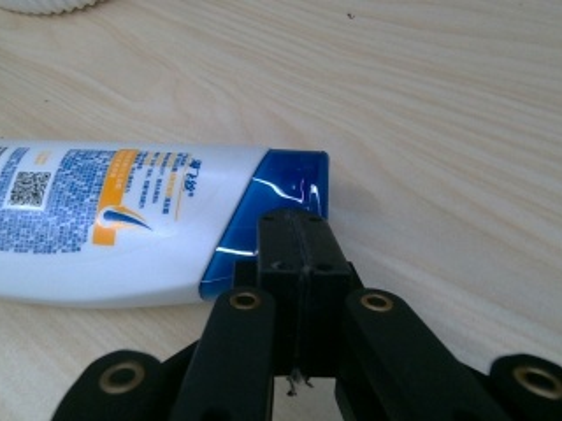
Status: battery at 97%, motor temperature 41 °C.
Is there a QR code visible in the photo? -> Yes
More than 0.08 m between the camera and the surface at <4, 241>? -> Yes
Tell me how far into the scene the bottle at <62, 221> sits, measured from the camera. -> 0.114 m
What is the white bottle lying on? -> A light wood-grain surface
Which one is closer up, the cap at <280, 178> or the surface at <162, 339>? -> The cap at <280, 178>
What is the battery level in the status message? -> 97%
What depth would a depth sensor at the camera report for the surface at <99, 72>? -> 0.199 m
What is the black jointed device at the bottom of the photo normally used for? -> Gripping and picking up objects
